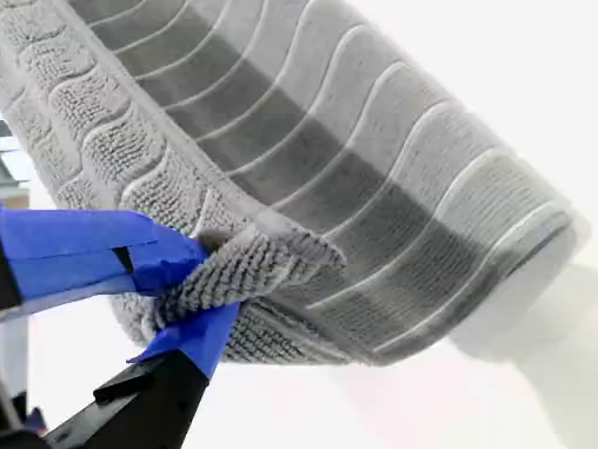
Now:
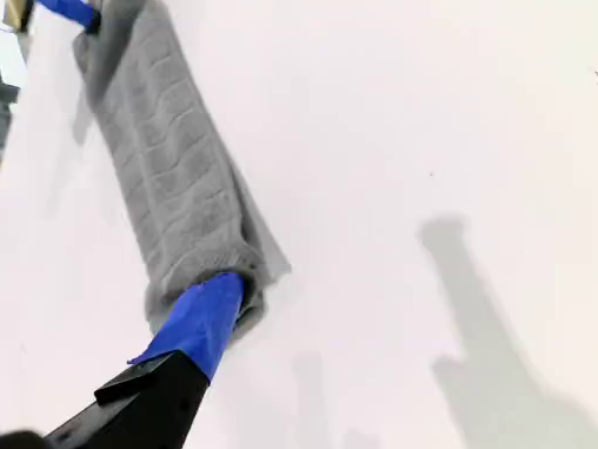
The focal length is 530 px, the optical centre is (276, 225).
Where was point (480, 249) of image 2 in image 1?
out of view
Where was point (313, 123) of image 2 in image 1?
out of view
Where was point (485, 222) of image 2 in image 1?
out of view
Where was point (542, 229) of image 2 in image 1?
out of view
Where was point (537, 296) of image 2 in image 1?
out of view
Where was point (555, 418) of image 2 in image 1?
out of view
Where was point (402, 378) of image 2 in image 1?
out of view
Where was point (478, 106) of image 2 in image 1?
out of view
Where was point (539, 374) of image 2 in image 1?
out of view
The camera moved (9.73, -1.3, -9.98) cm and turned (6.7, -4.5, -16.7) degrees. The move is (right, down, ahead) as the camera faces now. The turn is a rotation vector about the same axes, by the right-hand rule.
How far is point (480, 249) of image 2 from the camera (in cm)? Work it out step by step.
Same point in image 1: out of view, so can't triangulate
Depth by eye: about 19.9 cm
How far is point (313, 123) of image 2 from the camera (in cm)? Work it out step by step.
Same point in image 1: out of view, so can't triangulate
Depth by eye: about 28.1 cm
